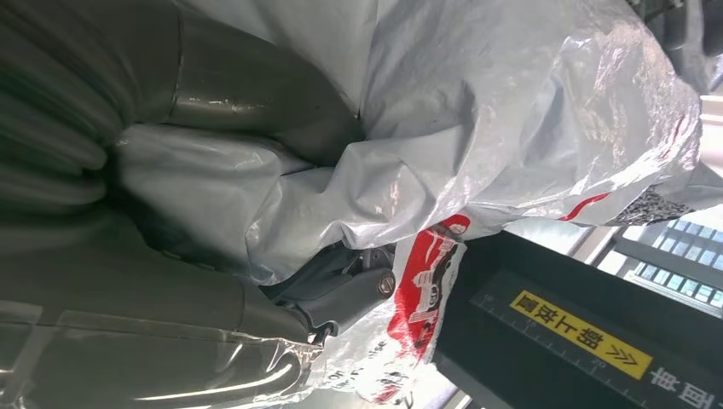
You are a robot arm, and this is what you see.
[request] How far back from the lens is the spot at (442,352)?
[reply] 0.284 meters
